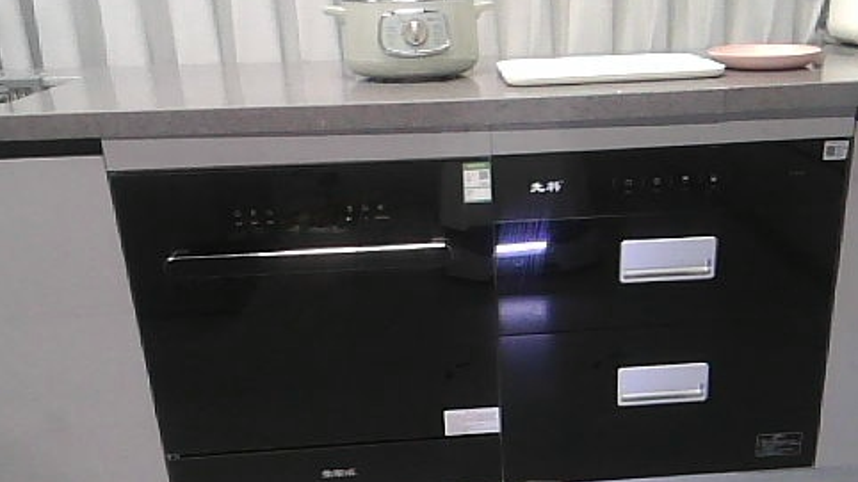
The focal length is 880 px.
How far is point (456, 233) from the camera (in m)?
1.426
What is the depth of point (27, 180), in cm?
134.4
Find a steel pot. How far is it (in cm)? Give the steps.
Position in the image: (410, 36)
Edges: (342, 40), (475, 34)
Apparent size = √((475 − 342)² + (40 − 34)²) = 133 px
Actual size ≈ 23.8 cm
Distance from the camera = focal length × actual size ÷ apparent size = 880 × 23.8 ÷ 133 = 157.5 cm
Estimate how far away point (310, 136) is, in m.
1.352
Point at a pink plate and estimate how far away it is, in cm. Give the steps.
Position in the image: (746, 57)
Edges: (709, 56), (821, 56)
Apparent size = 821 − 709 = 112 px
Actual size ≈ 18.9 cm
Distance from the camera = focal length × actual size ÷ apparent size = 880 × 18.9 ÷ 112 = 148.5 cm
